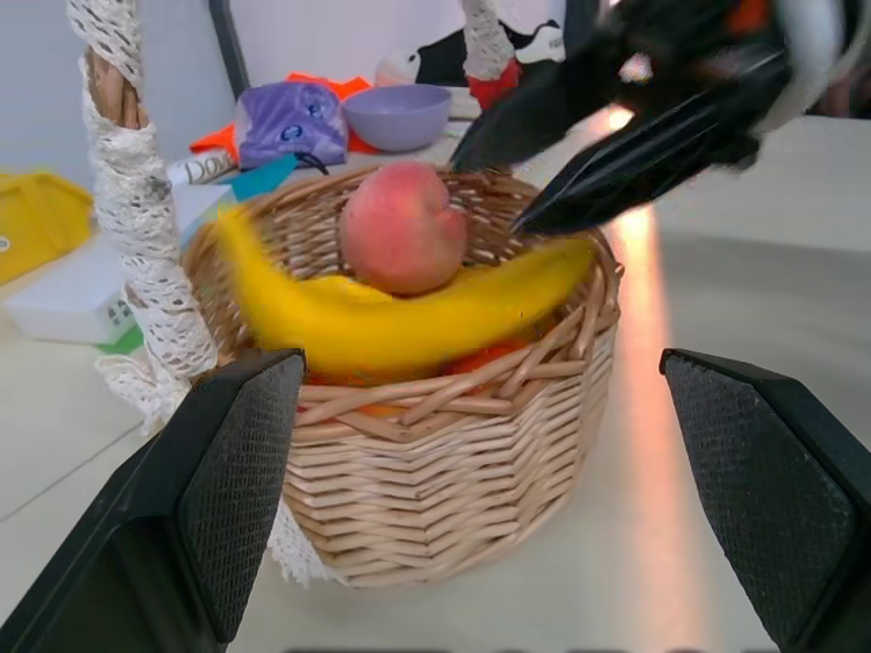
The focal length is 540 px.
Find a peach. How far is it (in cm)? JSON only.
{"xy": [400, 227], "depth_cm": 26.8}
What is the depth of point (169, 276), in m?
0.157
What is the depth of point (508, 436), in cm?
18.4
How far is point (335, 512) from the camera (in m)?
0.189
